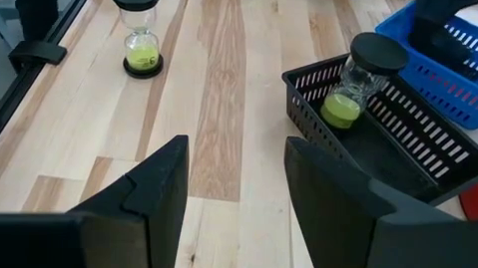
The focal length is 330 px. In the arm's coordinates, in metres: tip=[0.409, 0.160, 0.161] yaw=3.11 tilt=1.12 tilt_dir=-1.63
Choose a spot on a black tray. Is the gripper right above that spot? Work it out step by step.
Black tray: pixel (402, 142)
Where the gripper would land: below the picture
Gap right in the picture ≈ 0.192 m
Gap up in the picture ≈ 0.125 m
Picture right, in the arm's axes = (cos(yaw), sin(yaw)) = (cos(3.11), sin(3.11)) = (-1.000, 0.032)
Picture up, in the arm's axes = (-sin(yaw), cos(yaw)) = (-0.032, -1.000)
Move = gap right * picture right + gap up * picture up = 0.192 * (-1.000, 0.032) + 0.125 * (-0.032, -1.000) = (-0.196, -0.119) m
New position = tip + move = (0.409, 0.160) + (-0.196, -0.119) = (0.213, 0.041) m
Distance to move = sqrt((-0.196)^2 + (-0.119)^2) = 0.229 m
Lined up (within 0.02 m)? 0.229 >= 0.02, so no
